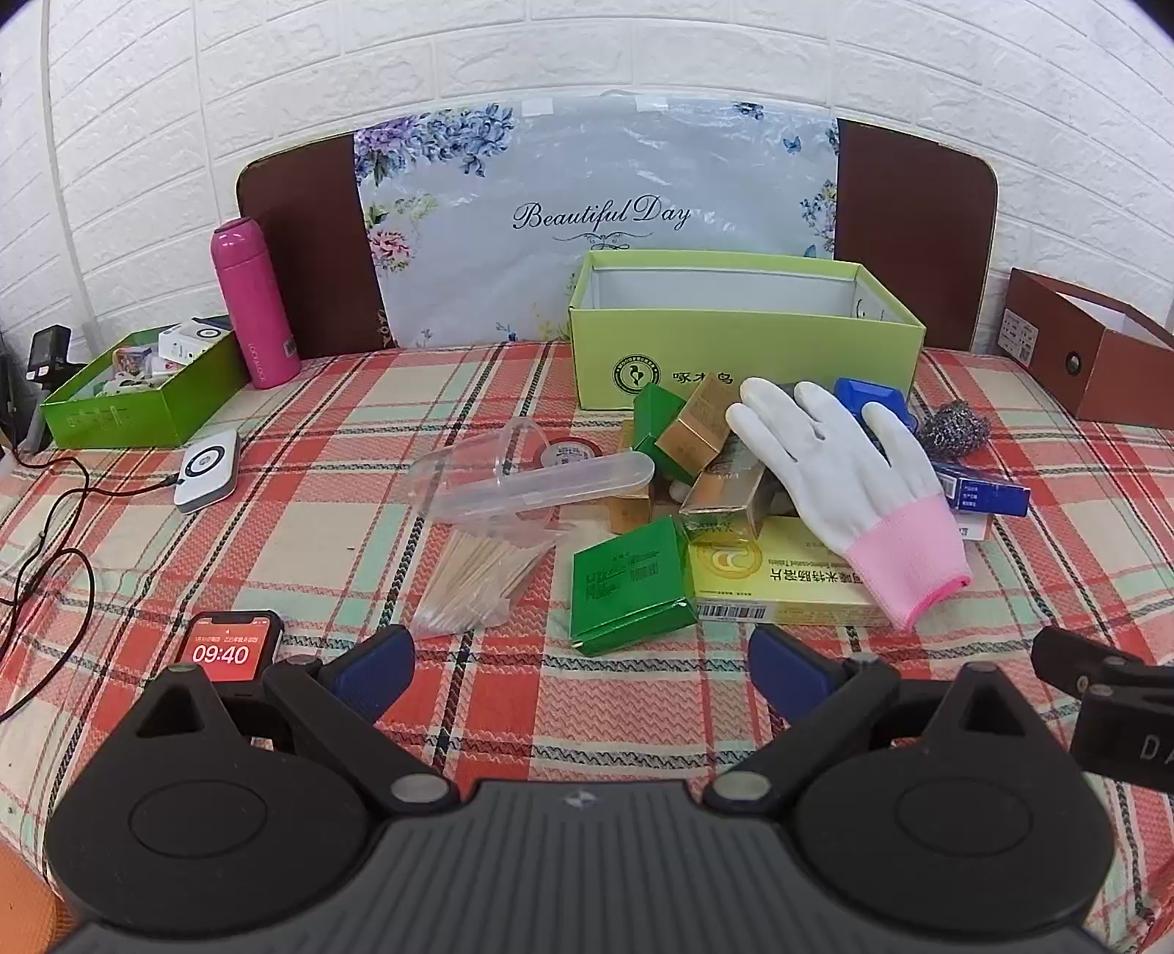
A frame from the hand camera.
If the pink flask must end up exactly halfway across the photo, which way does it travel, right or left?
Right.

If the pink flask were shoved to the left across the picture, would it head toward the edge or the middle?
The edge.

Seen from in front of a backlit sign showing this photo, does the pink cuff appear to the left or right of the phone?
Right.

To set a cup down right next to the pink cuff, which side of the image should it go on, right or left?
Right.

